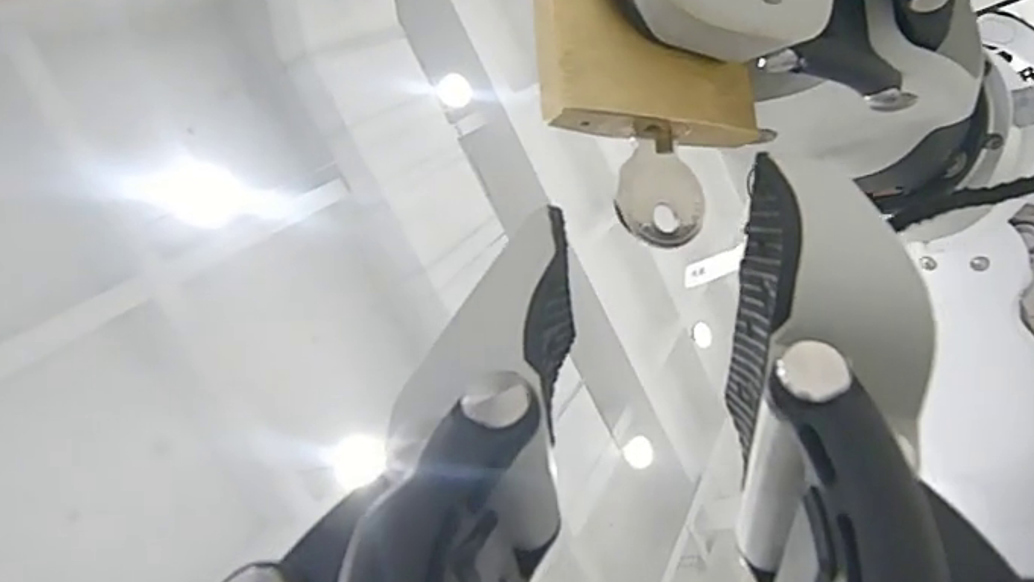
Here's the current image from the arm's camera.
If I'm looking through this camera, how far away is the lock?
5.0 in
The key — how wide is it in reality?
0.7 in
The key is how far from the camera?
5.2 in
